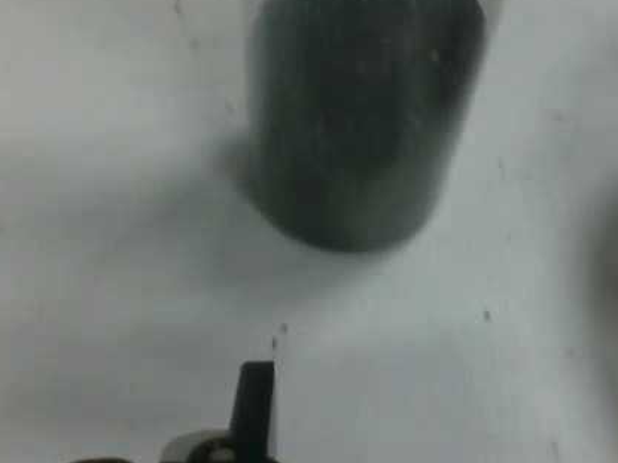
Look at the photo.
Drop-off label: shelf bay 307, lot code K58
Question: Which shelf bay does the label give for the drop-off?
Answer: The label gives shelf bay 307.

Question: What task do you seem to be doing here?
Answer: You seem to be reaching toward a dark, rounded item, perhaps to pick it up.

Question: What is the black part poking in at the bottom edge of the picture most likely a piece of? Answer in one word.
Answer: Gripper

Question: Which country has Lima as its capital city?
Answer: Peru

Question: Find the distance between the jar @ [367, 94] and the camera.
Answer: 220 mm.

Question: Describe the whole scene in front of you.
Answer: The view is blurry and shows a pale surface with a few small dark specks on it. A dark, greenish-grey, rounded object comes in from the top and casts a soft shadow. Black parts show at the bottom edge, and there is a dim, blurred patch at the right.

